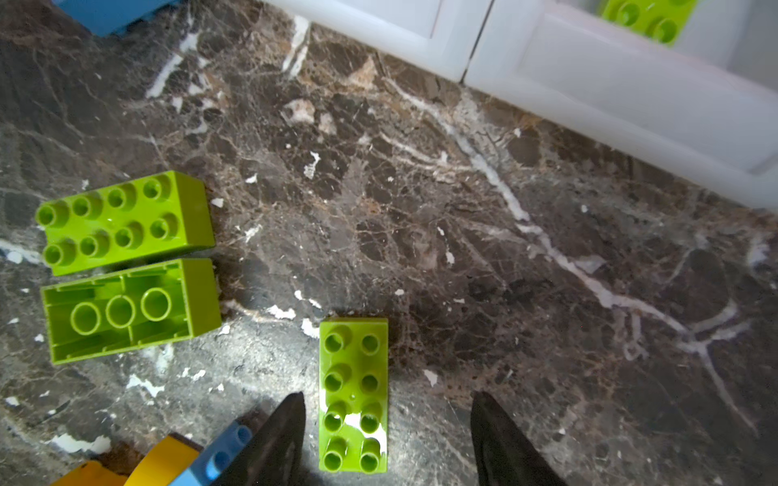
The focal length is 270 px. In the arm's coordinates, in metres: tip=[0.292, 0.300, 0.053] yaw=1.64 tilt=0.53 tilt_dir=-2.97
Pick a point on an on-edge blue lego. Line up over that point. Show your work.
On-edge blue lego: pixel (220, 452)
Spot straight below the gripper: (387, 375)
Offset right in the image ≈ -0.071 m
Offset up in the image ≈ -0.028 m
Image right, in the arm's axes = (cos(yaw), sin(yaw)) = (cos(1.64), sin(1.64)) = (-0.069, 0.998)
Image up, in the arm's axes = (-sin(yaw), cos(yaw)) = (-0.998, -0.069)
Move = offset right × image right + offset up × image up = -0.071 × (-0.069, 0.998) + (-0.028) × (-0.998, -0.069) = (0.033, -0.069) m
Target = tip + move = (0.292, 0.300) + (0.033, -0.069) = (0.325, 0.231) m
Length of the move = √(0.033² + (-0.069)²) = 0.076 m
Lined up already (within 0.02 m)? 0.076 ≥ 0.02, so no
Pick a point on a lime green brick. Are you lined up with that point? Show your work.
Lime green brick: pixel (355, 339)
Spot straight below the gripper: (387, 375)
Offset right in the image ≈ -0.015 m
Offset up in the image ≈ 0.014 m
Image right, in the arm's axes = (cos(yaw), sin(yaw)) = (cos(1.64), sin(1.64)) = (-0.069, 0.998)
Image up, in the arm's axes = (-sin(yaw), cos(yaw)) = (-0.998, -0.069)
Move = offset right × image right + offset up × image up = -0.015 × (-0.069, 0.998) + 0.014 × (-0.998, -0.069) = (-0.013, -0.016) m
Target = tip + move = (0.292, 0.300) + (-0.013, -0.016) = (0.279, 0.284) m
Length of the move = √((-0.013)² + (-0.016)²) = 0.021 m
Lined up (within 0.02 m)? 0.021 ≥ 0.02, so no
